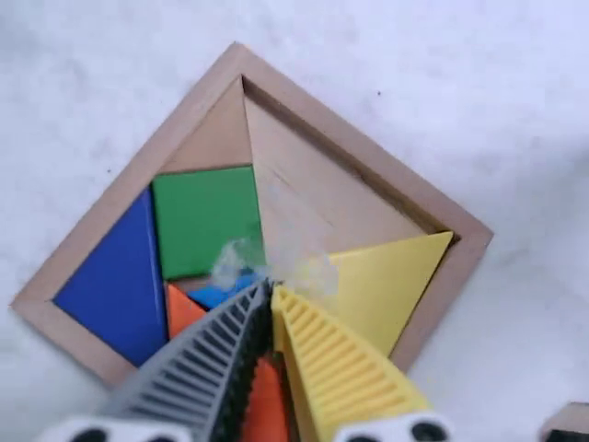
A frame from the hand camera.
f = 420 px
how far between the spot at pixel (530, 300) and the tray at (368, 157)
a. 10.8 centimeters b. 5.2 centimeters c. 7.5 centimeters
Answer:
c. 7.5 centimeters
How much distance separates the camera from the tray at (368, 157)?
a. 14.5 centimeters b. 10.2 centimeters c. 7.2 centimeters d. 20.7 centimeters
Answer:
a. 14.5 centimeters
Farther one, the spot at pixel (270, 419) or the spot at pixel (583, 221)?
a. the spot at pixel (270, 419) b. the spot at pixel (583, 221)
Answer:
b. the spot at pixel (583, 221)
Please tell me the depth of the spot at pixel (530, 300) as seen from the camera.
a. 6.8 centimeters b. 14.6 centimeters c. 3.2 centimeters d. 31.5 centimeters
Answer:
b. 14.6 centimeters
Any idea how far the spot at pixel (102, 134) is from the spot at pixel (270, 419)?
a. 10.7 centimeters b. 6.3 centimeters
Answer:
a. 10.7 centimeters
Depth of the spot at pixel (380, 327) from the viewer?
a. 55.3 centimeters b. 34.9 centimeters c. 13.9 centimeters d. 22.1 centimeters
Answer:
c. 13.9 centimeters
